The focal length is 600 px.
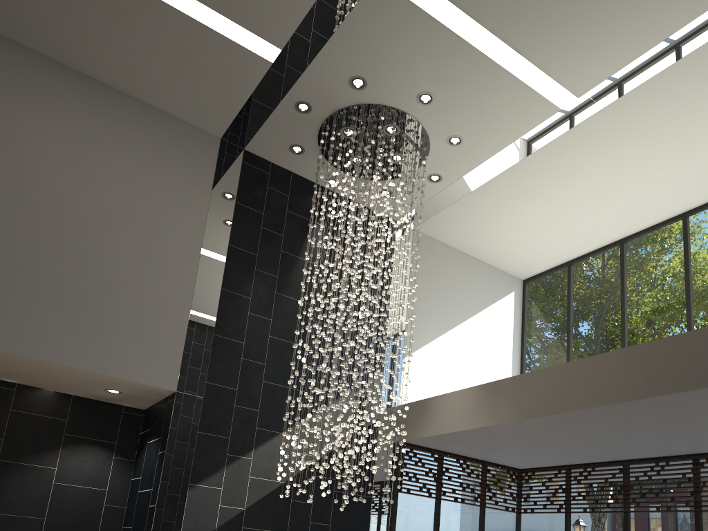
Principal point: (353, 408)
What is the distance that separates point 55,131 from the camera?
604 centimetres

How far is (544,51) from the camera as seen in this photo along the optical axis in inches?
216

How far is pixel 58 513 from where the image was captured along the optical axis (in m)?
6.69

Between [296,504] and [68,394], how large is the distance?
2.94 meters

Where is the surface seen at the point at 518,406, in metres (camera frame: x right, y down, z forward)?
(1.70, -0.02, 6.16)

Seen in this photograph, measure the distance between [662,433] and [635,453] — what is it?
1100 mm

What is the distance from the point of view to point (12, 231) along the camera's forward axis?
569 centimetres

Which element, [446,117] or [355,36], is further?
[446,117]

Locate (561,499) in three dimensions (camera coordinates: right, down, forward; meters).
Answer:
(2.88, 1.26, 8.25)

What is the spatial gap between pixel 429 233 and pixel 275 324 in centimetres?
299

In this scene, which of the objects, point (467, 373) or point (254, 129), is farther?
point (467, 373)

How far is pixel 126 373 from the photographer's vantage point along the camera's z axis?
6.06m

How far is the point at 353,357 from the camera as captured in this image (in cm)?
766

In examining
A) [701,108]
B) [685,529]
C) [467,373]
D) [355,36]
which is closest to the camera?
[355,36]

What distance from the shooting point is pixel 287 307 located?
23.7ft

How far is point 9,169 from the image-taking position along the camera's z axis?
18.9ft

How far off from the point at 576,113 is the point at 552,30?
1099 millimetres

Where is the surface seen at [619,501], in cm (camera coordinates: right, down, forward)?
(335, 117, 753)

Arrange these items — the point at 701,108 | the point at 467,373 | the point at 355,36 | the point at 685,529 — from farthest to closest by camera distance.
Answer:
the point at 467,373 > the point at 685,529 > the point at 701,108 > the point at 355,36

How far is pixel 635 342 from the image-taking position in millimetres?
7809

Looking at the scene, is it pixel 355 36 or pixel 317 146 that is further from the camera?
pixel 317 146

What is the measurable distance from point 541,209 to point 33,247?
602 cm

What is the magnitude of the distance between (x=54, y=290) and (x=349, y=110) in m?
3.58
